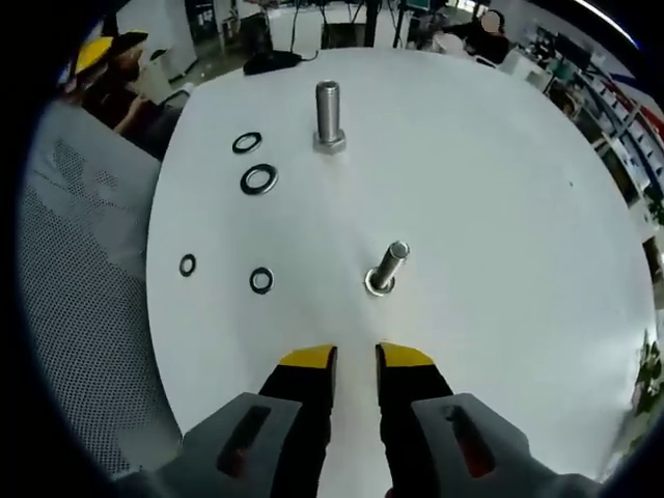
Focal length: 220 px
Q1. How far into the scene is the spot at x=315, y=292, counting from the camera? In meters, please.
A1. 0.145 m

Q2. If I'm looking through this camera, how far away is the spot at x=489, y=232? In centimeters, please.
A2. 16.7 cm

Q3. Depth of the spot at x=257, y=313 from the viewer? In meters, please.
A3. 0.138 m

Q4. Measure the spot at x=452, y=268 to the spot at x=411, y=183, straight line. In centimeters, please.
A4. 8.3 cm

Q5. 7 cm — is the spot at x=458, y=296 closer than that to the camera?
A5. No

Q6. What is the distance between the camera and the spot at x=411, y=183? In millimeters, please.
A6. 184 mm

